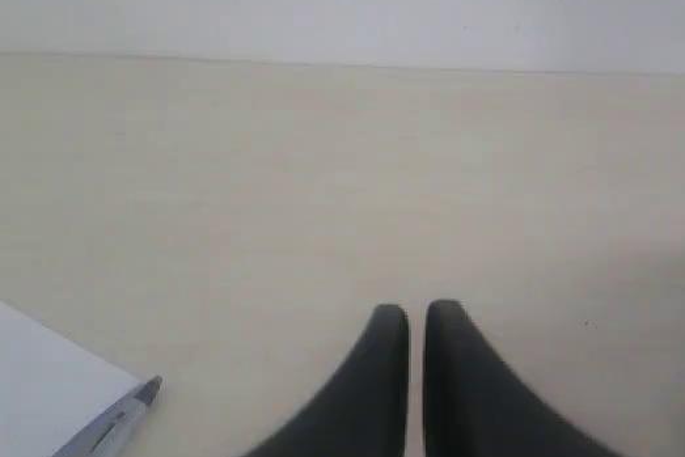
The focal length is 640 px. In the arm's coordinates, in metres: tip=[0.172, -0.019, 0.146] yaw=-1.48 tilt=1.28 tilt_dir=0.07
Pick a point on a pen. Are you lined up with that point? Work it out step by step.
Pen: pixel (98, 451)
Going straight down, the gripper lands: below the image
Error right in the image: about -0.130 m
Error up in the image: about 0.089 m
Image right, in the arm's axes = (cos(yaw), sin(yaw)) = (cos(-1.48), sin(-1.48)) = (0.091, -0.996)
Image up, in the arm's axes = (-sin(yaw), cos(yaw)) = (0.996, 0.091)
Move = error right * image right + error up * image up = -0.130 * (0.091, -0.996) + 0.089 * (0.996, 0.091) = (0.077, 0.138) m
New position = tip + move = (0.172, -0.019) + (0.077, 0.138) = (0.249, 0.119) m
Length of the move = sqrt(0.077^2 + 0.138^2) = 0.158 m
Lined up (within 0.02 m)? 0.158 >= 0.02, so no
